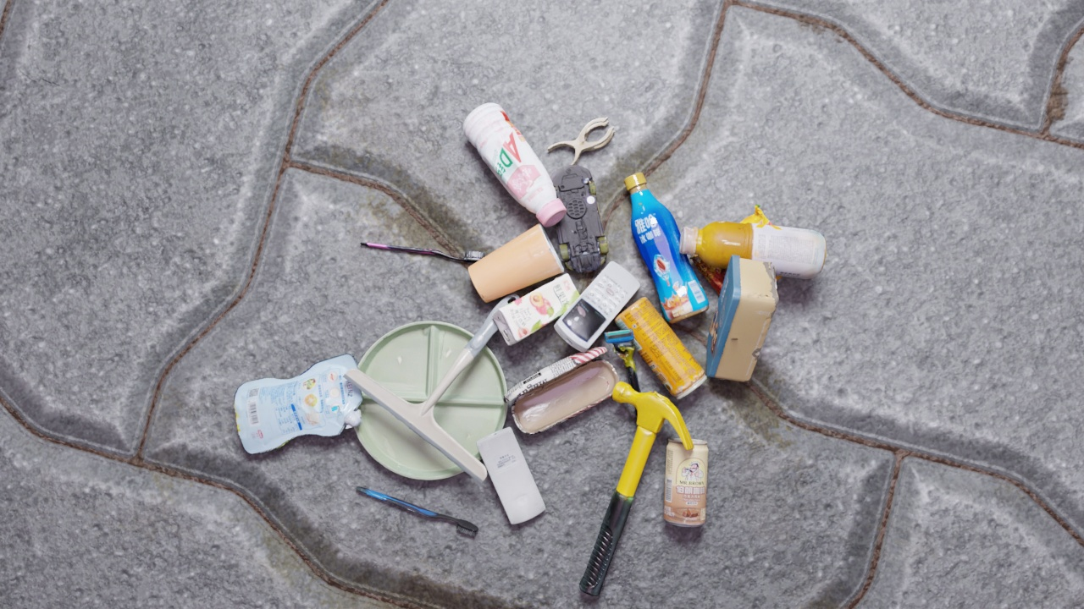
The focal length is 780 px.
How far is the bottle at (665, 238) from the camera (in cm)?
110.8
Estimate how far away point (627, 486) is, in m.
1.07
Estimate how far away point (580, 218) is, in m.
1.11
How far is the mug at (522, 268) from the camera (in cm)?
111.5
